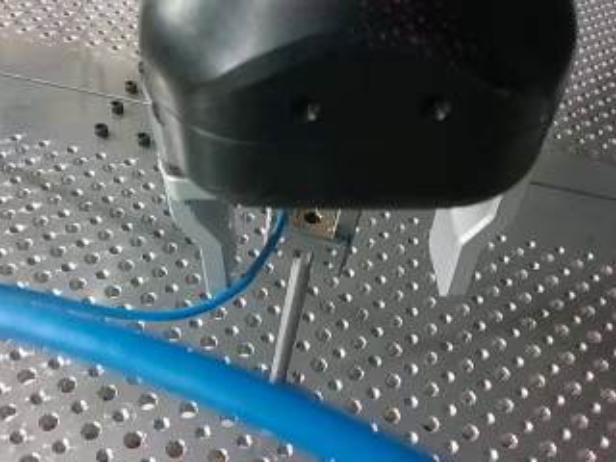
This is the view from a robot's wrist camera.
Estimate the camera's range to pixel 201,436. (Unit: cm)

27.7 centimeters

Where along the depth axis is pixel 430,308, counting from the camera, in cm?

35.0 centimeters

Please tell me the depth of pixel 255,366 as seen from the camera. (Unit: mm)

305 millimeters

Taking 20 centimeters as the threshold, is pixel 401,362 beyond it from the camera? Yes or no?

Yes

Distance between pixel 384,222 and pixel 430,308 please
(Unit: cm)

7.4 centimeters

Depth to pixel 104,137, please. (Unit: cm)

41.7 centimeters

